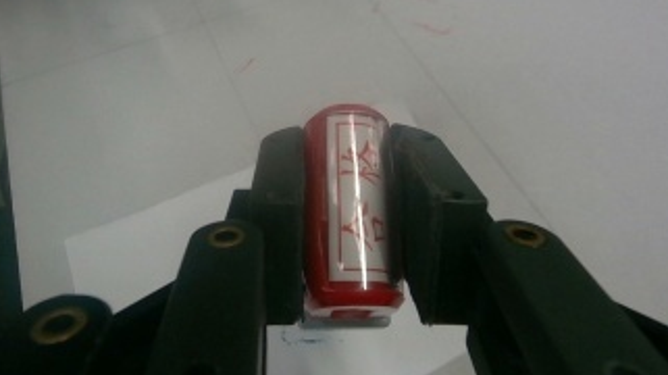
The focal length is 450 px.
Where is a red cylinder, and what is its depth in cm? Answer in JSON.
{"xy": [352, 273], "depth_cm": 8.6}
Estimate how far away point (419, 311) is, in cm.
8.0
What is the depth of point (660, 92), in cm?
21.9
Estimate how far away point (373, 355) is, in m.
0.156
